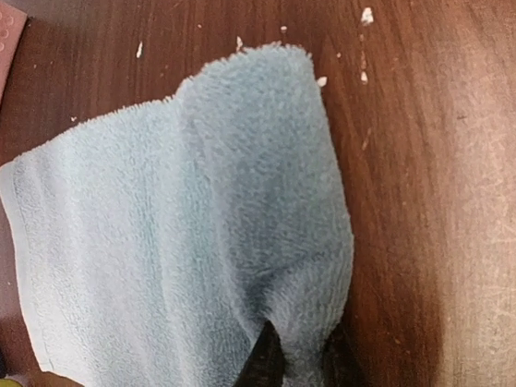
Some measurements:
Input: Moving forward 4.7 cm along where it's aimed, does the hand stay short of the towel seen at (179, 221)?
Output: nope
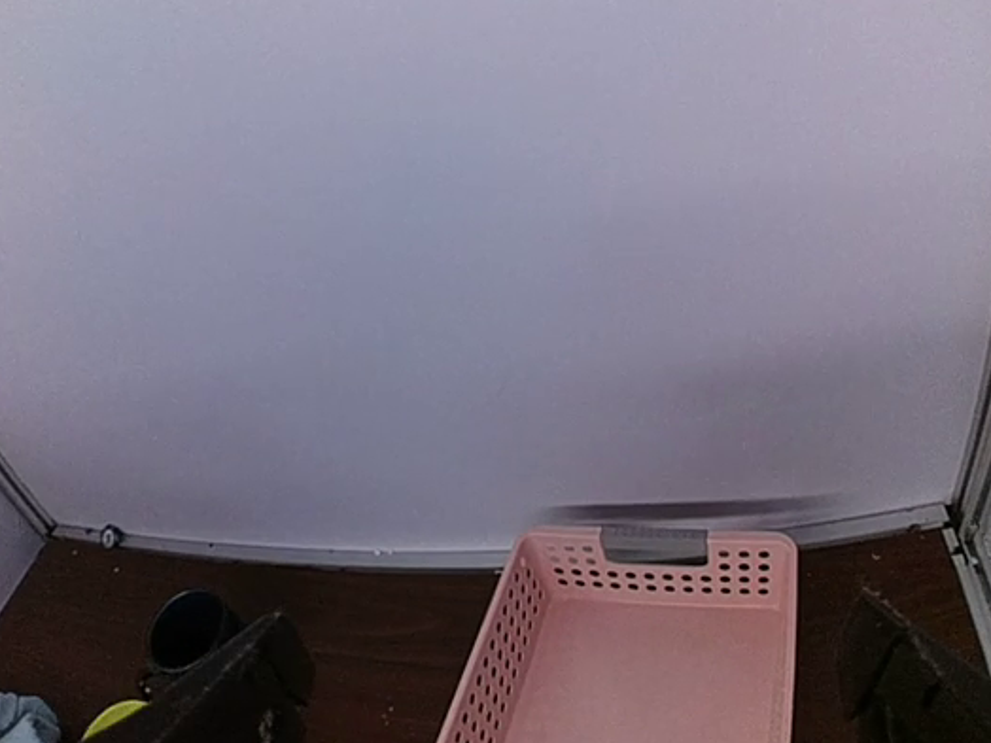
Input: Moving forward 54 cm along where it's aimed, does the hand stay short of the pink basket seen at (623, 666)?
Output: nope
